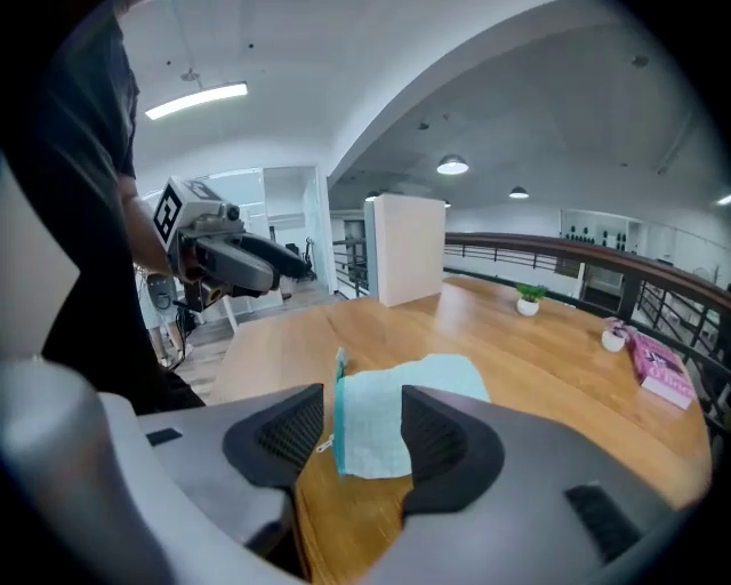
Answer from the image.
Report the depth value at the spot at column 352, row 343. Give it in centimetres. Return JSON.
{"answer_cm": 35.6}

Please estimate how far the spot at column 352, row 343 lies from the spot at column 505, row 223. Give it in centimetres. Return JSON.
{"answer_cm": 615.5}

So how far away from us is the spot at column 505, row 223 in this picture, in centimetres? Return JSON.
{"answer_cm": 411.4}

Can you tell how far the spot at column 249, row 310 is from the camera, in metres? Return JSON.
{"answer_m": 2.614}

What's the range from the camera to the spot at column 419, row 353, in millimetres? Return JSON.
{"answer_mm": 306}

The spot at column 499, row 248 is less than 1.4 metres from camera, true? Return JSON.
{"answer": true}

